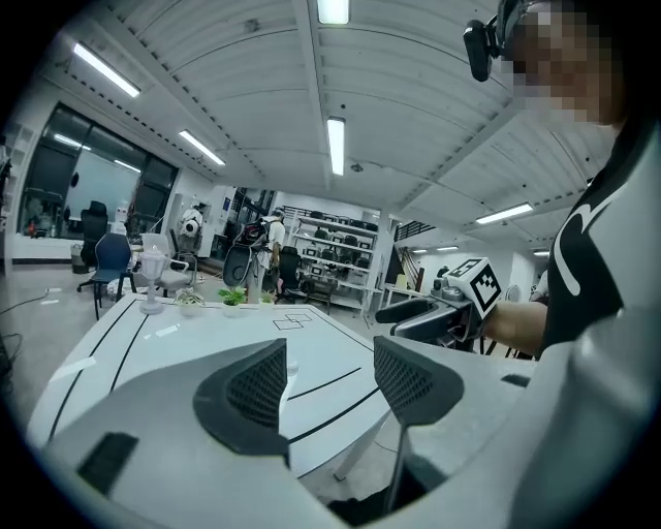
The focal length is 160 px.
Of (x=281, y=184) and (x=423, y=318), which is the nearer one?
(x=423, y=318)

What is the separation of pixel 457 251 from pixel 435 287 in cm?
629.2

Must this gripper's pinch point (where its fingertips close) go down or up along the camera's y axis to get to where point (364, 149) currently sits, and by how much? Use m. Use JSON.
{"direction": "up", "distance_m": 1.920}

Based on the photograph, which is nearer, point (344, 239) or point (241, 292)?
point (241, 292)

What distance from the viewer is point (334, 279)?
11.504ft

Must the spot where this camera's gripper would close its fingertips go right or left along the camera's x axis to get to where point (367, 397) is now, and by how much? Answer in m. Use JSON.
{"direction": "right", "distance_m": 0.067}

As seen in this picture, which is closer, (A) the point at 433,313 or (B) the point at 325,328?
(A) the point at 433,313

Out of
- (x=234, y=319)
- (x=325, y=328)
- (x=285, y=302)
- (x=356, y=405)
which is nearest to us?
(x=356, y=405)

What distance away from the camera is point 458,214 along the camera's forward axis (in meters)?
3.280

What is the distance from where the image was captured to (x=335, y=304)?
3.842m

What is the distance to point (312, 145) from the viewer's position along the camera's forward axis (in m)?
2.341

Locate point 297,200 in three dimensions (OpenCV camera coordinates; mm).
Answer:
(-1170, -2118, 5061)

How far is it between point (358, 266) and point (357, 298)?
103.8 centimetres

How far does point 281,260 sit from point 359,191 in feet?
8.381

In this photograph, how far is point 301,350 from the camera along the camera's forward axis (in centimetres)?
40.3

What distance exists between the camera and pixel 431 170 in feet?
7.259

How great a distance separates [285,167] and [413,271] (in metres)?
5.574

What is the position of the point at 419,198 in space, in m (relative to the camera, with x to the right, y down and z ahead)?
(1.862, -1.362, 2.933)

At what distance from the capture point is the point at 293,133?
2.095 meters

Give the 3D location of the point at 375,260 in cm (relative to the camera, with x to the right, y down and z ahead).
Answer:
(103.7, -4.6, 366.8)

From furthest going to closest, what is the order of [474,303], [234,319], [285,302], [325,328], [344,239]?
[344,239] → [285,302] → [325,328] → [234,319] → [474,303]

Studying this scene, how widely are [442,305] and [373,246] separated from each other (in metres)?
3.681

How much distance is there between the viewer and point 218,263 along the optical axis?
3787 millimetres

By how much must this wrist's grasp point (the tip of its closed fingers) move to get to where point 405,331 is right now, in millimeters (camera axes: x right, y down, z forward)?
(89, 38, 77)

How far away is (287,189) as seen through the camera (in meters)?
4.004

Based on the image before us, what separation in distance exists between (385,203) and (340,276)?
2.256 metres

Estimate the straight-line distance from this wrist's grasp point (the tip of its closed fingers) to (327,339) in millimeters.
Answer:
453
